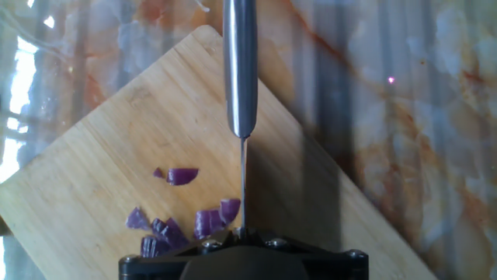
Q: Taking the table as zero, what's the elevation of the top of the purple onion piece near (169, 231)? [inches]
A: 0.9 in
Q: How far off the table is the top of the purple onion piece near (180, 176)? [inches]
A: 0.7 in
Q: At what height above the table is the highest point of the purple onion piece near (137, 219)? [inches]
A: 0.8 in
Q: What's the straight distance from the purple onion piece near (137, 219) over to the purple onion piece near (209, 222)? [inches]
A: 2.3 in
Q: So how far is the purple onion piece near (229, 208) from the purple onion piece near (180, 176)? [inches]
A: 1.9 in
